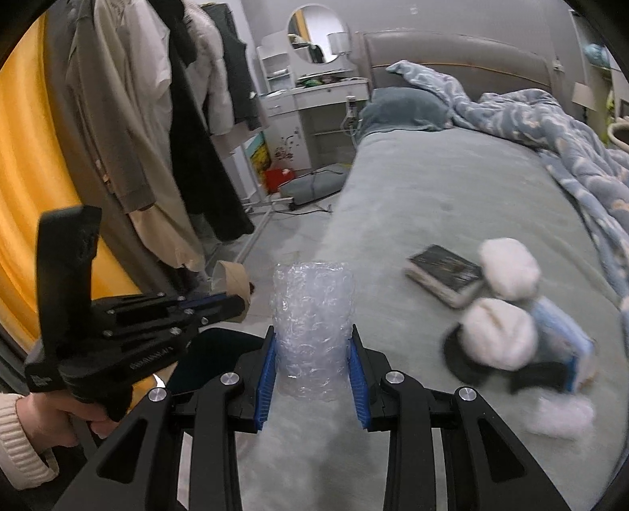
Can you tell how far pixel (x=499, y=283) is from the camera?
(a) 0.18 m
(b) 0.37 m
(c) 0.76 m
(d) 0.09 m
(a)
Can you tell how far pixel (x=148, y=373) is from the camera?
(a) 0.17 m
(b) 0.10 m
(b)
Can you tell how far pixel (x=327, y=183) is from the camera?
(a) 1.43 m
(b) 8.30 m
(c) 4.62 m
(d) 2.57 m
(a)
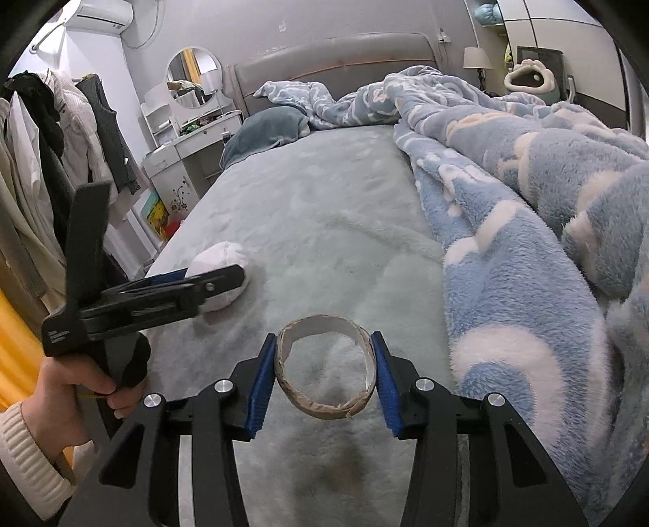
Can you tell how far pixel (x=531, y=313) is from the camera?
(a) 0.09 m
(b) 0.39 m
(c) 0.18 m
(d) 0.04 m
(a)
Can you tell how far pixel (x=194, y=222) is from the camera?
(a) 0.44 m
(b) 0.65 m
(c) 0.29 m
(a)
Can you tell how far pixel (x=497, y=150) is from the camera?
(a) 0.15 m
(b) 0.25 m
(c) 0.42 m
(a)
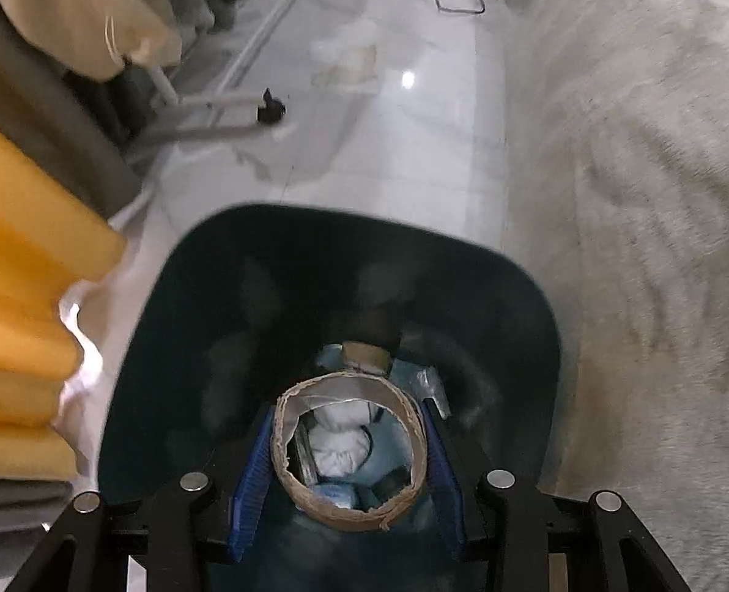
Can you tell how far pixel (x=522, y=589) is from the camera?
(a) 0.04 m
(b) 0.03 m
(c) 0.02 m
(a)
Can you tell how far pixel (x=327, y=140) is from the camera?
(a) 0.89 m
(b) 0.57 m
(b)
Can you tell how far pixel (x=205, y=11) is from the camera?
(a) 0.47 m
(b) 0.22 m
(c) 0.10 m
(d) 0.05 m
(a)
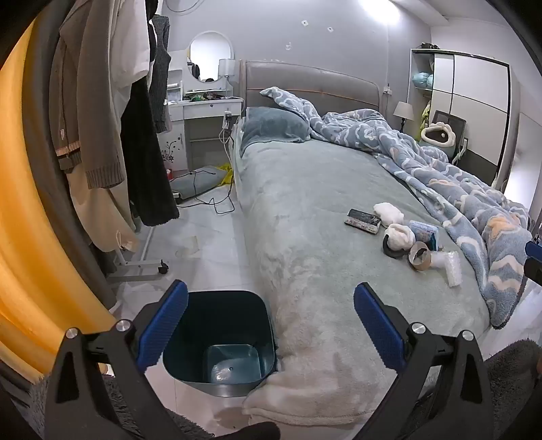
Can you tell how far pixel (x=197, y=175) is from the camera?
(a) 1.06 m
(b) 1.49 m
(b)
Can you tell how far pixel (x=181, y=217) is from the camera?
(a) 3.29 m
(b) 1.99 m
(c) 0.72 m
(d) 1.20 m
(d)
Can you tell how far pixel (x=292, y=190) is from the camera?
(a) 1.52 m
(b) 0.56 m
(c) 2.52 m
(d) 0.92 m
(b)
